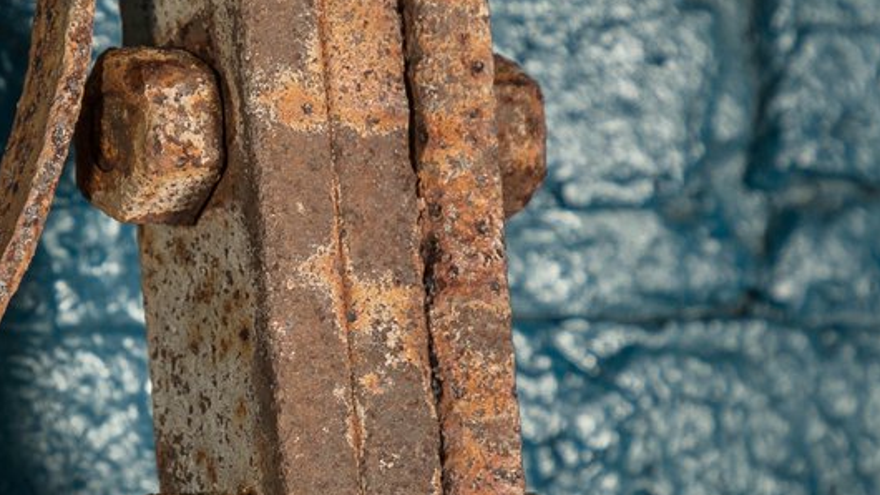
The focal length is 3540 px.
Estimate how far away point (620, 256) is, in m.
0.694
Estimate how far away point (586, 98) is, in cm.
69.6
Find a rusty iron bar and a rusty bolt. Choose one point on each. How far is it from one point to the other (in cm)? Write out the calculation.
Rusty iron bar: at (492, 464), depth ~ 53.4 cm
Rusty bolt: at (188, 135), depth ~ 52.7 cm
Gap in the image plane ~ 6.7 cm
Depth gap = 53.4 - 52.7 = 0.7 cm
Total distance = sqrt(gap in the image plane**2 + depth gap**2) = sqrt(6.7**2 + 0.7**2) = 6.7 cm
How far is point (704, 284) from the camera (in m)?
0.698
